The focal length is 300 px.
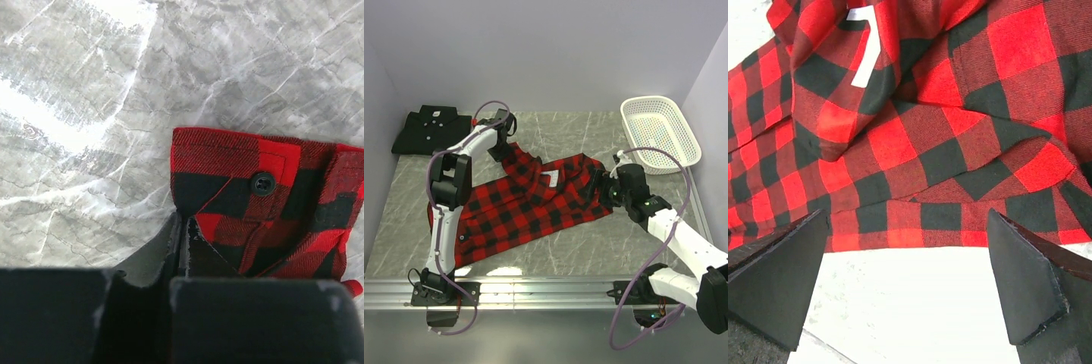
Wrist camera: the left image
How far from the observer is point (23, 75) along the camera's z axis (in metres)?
0.122

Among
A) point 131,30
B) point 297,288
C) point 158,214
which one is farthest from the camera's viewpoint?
point 158,214

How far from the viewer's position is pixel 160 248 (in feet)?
0.315

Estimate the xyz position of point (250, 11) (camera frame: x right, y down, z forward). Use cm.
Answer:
(2.7, -6.8, 11.7)

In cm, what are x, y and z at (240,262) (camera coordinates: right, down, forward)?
(3.1, 4.3, 15.6)

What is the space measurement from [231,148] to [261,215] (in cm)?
3.9

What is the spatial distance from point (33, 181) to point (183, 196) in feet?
0.229

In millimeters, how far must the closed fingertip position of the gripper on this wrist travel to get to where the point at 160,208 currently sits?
13

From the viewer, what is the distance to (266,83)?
12.8 cm

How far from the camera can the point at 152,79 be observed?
0.411ft

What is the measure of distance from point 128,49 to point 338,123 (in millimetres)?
100

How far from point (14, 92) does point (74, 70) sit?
0.088 ft

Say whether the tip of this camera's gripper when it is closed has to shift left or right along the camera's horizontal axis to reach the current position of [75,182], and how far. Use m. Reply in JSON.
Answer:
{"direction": "left", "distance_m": 0.051}

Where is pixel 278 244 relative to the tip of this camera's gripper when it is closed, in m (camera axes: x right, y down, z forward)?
(0.050, 0.015, 0.006)

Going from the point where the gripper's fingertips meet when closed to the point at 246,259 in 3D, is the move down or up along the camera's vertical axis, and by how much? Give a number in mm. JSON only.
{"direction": "down", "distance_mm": 23}

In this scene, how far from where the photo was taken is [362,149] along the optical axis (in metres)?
0.138

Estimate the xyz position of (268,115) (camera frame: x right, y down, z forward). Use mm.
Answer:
(39, -30, 134)

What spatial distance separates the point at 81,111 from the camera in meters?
0.129

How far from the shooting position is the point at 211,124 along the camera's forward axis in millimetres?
134

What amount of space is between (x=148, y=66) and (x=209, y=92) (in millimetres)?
28

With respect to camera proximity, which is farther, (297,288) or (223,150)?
(223,150)

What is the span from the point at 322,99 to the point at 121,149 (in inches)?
3.74

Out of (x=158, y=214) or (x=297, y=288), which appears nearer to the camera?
(x=297, y=288)

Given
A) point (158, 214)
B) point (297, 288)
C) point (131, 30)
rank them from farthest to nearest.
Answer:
1. point (158, 214)
2. point (131, 30)
3. point (297, 288)

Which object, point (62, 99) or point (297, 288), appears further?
point (62, 99)

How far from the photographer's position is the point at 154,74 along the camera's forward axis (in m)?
0.125

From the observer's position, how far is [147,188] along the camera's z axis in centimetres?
14.5
